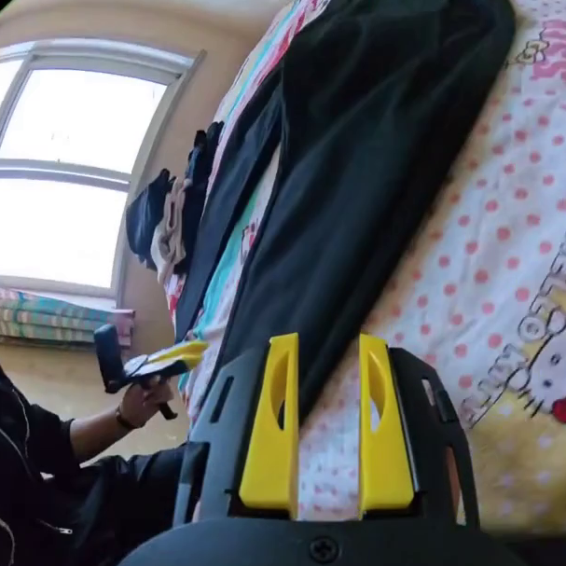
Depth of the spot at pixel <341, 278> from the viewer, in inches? 6.2 inches.
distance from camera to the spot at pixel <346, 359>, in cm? 15.8 centimetres.
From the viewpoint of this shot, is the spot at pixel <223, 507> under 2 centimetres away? Nope.
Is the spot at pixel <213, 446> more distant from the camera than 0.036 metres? Yep.
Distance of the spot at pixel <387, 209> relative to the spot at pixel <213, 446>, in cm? 14.2 centimetres.
